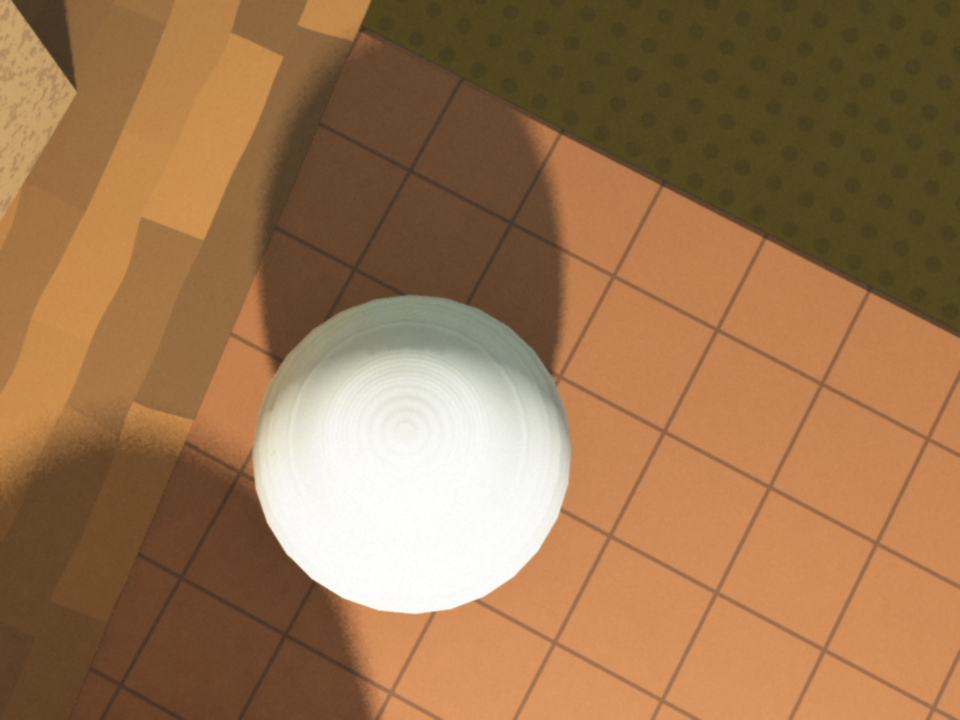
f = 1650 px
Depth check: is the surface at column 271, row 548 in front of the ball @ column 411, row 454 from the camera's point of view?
no
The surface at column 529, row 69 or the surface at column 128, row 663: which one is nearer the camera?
the surface at column 128, row 663
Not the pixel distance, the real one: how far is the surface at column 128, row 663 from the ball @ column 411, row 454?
around 3.4 inches
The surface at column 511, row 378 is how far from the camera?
around 11.0 inches
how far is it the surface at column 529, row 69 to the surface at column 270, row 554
around 39.0 inches
